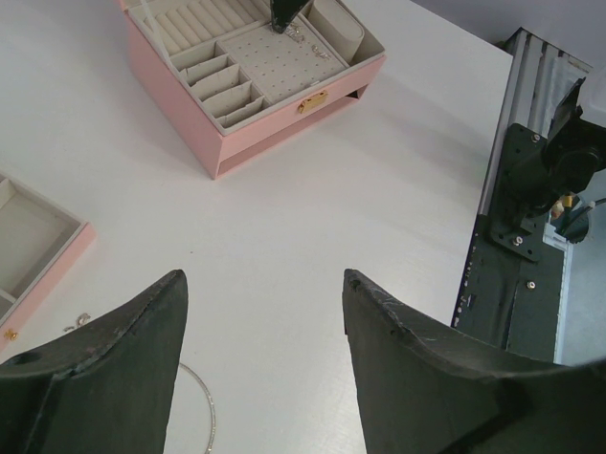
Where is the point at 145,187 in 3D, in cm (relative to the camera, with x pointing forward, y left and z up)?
(41.1, 16.3, 4.0)

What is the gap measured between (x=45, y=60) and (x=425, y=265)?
48.2cm

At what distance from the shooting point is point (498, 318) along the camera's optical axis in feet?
1.55

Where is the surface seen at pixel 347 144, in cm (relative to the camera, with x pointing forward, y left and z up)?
(50.9, -5.3, 10.0)

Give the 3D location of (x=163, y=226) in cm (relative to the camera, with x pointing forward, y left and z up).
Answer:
(40.2, 14.1, 0.1)

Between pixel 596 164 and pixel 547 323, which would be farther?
pixel 547 323

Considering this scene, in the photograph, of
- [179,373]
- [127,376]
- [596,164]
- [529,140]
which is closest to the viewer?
[127,376]

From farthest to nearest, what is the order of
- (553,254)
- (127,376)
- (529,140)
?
1. (529,140)
2. (553,254)
3. (127,376)

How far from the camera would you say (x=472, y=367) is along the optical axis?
0.06m

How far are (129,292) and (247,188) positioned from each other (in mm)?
163

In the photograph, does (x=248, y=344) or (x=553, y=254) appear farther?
(x=553, y=254)

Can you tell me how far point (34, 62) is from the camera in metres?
0.43

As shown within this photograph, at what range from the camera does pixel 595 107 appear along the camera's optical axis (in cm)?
41.0

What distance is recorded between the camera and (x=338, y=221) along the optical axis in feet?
1.52

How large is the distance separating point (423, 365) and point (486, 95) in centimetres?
63.3

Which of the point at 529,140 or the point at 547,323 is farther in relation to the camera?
the point at 529,140

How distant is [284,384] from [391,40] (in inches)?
19.37

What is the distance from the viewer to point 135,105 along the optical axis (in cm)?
44.3

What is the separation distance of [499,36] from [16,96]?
2.386 feet

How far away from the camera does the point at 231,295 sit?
0.40 metres

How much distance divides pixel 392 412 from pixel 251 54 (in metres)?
0.40

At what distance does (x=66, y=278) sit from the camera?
0.35 m

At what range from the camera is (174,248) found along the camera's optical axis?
0.40 meters
